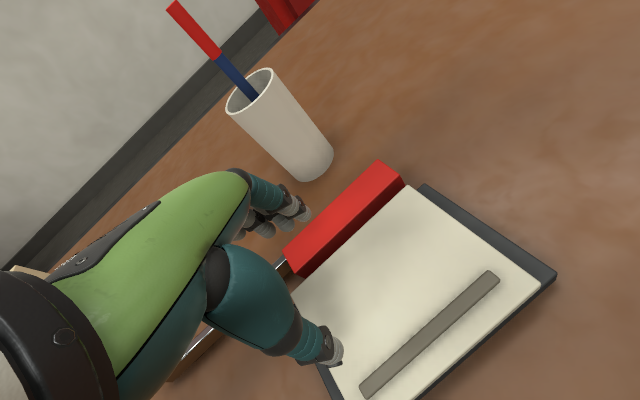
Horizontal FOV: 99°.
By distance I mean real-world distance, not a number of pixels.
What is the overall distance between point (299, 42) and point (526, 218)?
0.594 metres

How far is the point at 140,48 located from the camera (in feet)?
11.064

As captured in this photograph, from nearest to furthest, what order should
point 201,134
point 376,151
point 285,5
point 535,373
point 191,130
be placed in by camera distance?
point 535,373 → point 376,151 → point 201,134 → point 191,130 → point 285,5

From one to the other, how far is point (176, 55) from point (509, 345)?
4.395m

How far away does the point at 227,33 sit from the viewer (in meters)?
3.703

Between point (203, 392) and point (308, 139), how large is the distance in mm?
299

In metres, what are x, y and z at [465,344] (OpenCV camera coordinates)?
(0.092, 0.091, 0.175)

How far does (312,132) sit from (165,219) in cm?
26.3

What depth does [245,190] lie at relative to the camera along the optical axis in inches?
5.02

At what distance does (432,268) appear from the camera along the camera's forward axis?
0.206 m

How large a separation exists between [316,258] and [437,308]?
0.118 meters

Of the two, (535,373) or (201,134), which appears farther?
(201,134)

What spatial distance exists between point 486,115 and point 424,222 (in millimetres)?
145

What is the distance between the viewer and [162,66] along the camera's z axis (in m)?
3.569

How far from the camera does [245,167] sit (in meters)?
0.477

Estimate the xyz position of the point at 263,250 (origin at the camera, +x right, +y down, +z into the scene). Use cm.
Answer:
(-7.2, 6.4, 35.2)

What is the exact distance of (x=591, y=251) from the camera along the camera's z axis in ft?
0.611

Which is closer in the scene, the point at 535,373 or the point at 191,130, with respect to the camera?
the point at 535,373

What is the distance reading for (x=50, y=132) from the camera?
11.171ft

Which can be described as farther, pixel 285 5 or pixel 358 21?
pixel 285 5

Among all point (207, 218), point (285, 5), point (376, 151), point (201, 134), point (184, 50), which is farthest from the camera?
point (184, 50)

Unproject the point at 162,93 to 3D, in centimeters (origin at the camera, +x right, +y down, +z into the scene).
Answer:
(-212.7, -143.8, 372.7)

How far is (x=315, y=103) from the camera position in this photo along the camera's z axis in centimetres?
46.3
